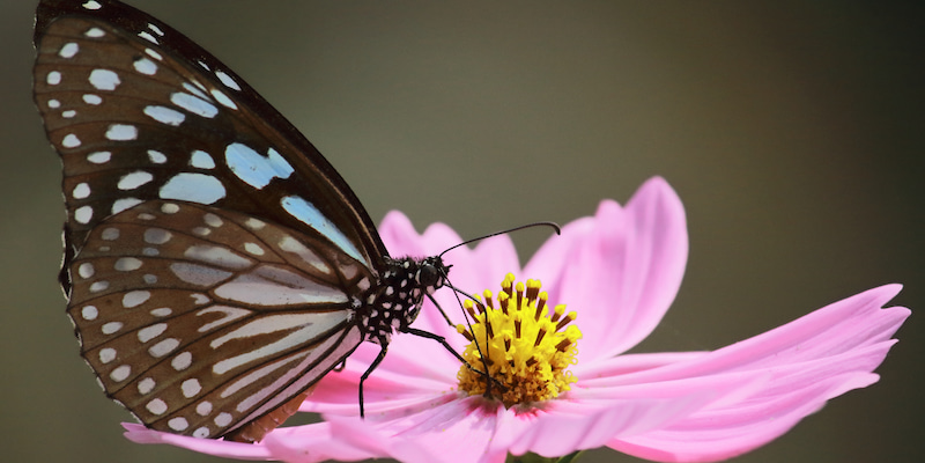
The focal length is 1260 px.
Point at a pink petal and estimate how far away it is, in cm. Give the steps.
Location: (619, 267)
Edges: (579, 353), (670, 186)
Span in pixels = sqrt((670 - 579)**2 + (353 - 186)**2) = 190 px
Actual span ~ 2.0 cm
Depth = focal length * actual span / span in pixels = 1260 * 2.0 / 190 = 13.3 cm
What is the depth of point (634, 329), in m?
0.12
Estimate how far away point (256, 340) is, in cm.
10.9
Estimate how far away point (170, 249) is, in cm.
10.7
